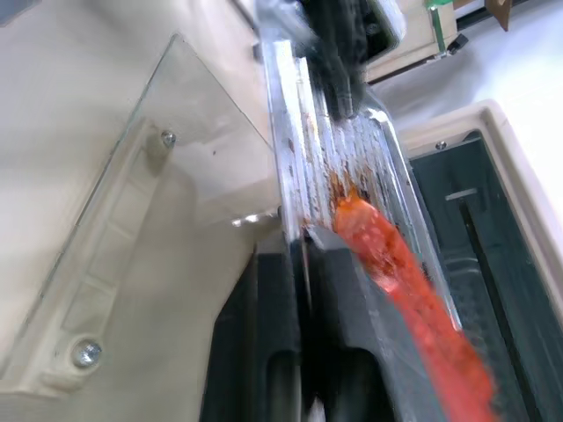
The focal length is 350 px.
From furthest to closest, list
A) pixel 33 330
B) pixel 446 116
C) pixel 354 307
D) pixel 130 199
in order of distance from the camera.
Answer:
pixel 446 116 > pixel 130 199 > pixel 33 330 > pixel 354 307

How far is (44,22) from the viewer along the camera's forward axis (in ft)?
0.566

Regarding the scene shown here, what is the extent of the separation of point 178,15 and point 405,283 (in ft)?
0.932

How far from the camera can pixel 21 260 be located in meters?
0.133

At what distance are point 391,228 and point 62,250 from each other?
134 mm

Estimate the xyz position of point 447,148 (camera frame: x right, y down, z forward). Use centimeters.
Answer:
(13.1, -4.8, 26.4)

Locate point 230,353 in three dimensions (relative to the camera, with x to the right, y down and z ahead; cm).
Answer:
(-0.8, 2.5, 6.0)

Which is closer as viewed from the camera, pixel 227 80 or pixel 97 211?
pixel 97 211

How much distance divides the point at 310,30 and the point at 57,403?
183 mm

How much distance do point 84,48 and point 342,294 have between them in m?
0.206

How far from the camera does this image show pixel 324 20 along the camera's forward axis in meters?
0.154

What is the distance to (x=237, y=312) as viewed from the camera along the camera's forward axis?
65 mm

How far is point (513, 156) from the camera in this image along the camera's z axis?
215 millimetres

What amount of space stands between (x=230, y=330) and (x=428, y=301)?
0.095 meters

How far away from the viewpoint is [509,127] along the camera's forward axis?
0.225 metres

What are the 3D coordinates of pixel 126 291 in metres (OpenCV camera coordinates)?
(-0.073, 0.039, 0.167)

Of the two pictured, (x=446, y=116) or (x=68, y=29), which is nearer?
(x=68, y=29)

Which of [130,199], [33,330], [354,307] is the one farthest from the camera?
[130,199]

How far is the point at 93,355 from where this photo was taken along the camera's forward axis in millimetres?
139

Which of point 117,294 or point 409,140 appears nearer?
point 117,294

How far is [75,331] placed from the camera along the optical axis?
0.458 ft

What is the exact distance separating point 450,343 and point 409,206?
8.8cm

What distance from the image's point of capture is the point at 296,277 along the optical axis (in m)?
0.079
